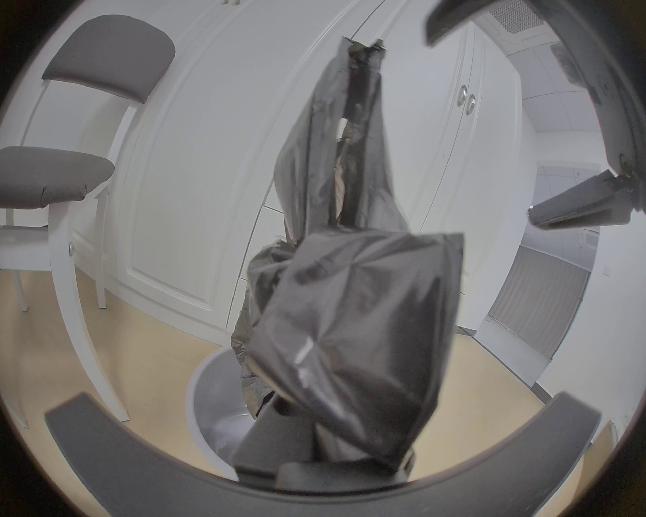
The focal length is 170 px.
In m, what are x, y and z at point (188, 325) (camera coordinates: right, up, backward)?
(-0.405, -0.200, -0.424)

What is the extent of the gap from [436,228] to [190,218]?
2.146ft

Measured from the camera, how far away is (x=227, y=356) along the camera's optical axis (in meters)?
0.229

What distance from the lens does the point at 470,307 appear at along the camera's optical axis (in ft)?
4.729

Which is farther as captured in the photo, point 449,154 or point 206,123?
point 449,154

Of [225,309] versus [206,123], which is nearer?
[206,123]

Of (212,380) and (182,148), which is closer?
(212,380)

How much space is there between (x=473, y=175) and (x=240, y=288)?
0.778 meters

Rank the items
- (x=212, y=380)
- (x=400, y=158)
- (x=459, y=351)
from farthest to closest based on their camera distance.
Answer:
(x=459, y=351) > (x=400, y=158) > (x=212, y=380)

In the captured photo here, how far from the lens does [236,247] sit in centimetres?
38.0

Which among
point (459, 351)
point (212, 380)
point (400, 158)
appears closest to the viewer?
point (212, 380)

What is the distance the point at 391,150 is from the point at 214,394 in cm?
61.9

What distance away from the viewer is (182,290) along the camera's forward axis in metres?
0.389

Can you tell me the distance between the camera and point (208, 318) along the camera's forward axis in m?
0.425

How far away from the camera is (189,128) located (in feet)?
0.904

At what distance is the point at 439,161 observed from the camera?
39.3 centimetres

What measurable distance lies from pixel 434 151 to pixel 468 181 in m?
0.170

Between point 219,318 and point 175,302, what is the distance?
14.1 centimetres

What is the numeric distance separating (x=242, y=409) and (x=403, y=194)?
63.9 centimetres

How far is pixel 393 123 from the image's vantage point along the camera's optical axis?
1.136 ft

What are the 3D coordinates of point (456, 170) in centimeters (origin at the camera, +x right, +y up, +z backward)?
(40.2, 26.7, -40.9)

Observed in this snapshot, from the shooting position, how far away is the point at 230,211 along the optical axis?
1.162ft

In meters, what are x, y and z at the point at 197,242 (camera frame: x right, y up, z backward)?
(-0.300, 0.041, -0.360)
